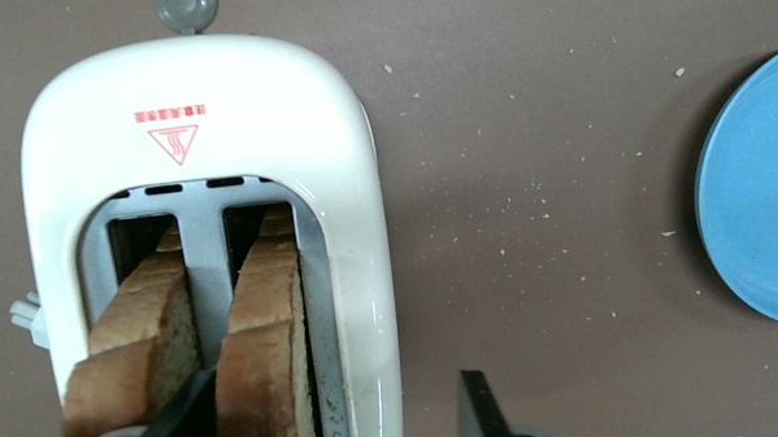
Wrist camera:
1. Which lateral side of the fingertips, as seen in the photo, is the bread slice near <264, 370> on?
left
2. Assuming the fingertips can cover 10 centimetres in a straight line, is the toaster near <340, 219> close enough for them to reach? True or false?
true
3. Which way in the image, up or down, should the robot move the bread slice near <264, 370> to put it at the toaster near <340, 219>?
up
